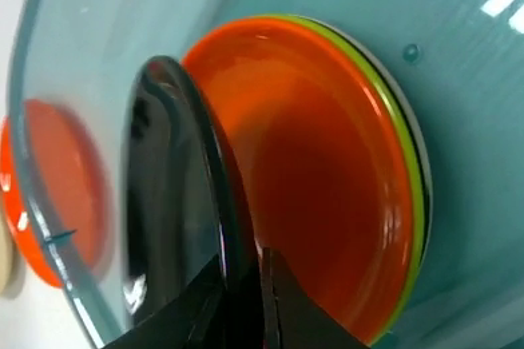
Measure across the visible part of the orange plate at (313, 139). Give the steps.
Physical span ~ 12.4 cm
Edge pixels: (256, 17), (383, 324)
Span in pixels = sqrt((383 - 256)**2 + (324 - 17)**2) = 332 px
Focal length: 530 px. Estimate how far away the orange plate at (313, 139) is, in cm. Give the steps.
Distance from the camera = focal length * physical span / span in pixels = 530 * 12.4 / 332 = 19.8 cm
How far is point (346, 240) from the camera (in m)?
0.195
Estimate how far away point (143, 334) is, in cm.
8.8
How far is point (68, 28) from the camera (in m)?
0.372
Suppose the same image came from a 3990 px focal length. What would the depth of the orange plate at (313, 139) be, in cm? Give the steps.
Distance from the camera = focal length * physical span / span in pixels = 3990 * 12.4 / 332 = 149.0 cm
